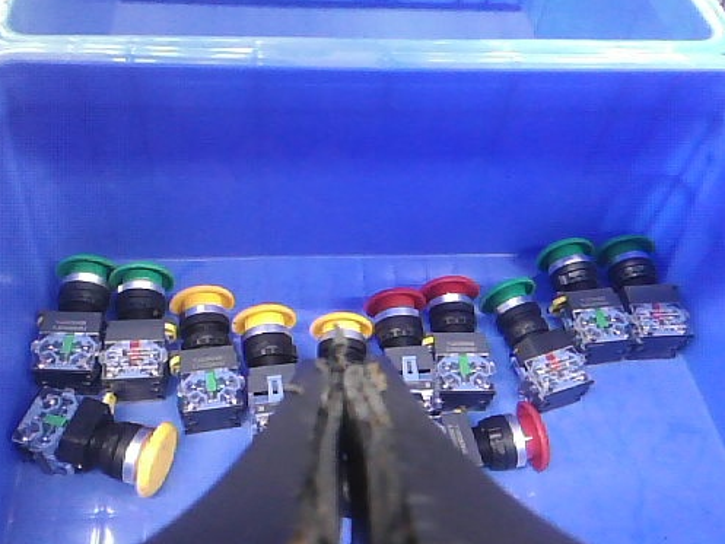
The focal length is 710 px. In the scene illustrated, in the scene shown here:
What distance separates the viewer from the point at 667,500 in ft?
1.333

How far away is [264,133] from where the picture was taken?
0.395 metres

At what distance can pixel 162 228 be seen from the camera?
445mm

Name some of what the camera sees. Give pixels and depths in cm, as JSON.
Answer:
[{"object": "blue crate", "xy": [312, 56], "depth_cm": 36.9}, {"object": "yellow button", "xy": [340, 324], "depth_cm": 42.1}]

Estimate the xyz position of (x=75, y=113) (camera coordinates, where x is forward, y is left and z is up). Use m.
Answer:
(0.371, 0.151, 0.084)

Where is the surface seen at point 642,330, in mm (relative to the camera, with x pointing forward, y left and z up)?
(443, -169, -35)

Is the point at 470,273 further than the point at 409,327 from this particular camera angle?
Yes

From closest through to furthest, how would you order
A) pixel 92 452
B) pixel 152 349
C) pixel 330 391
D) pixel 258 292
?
pixel 330 391, pixel 92 452, pixel 152 349, pixel 258 292

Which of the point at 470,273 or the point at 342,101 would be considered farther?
the point at 470,273

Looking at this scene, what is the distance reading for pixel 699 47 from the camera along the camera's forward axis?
0.410 meters

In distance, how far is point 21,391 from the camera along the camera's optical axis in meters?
0.382

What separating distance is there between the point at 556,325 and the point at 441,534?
413 millimetres

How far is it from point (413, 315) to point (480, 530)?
0.359 m

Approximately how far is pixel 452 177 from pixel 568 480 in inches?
7.32

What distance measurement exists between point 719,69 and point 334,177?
221mm

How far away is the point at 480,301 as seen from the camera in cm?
46.1

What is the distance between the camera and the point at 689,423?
1.433 feet

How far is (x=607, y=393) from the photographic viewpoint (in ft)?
1.463
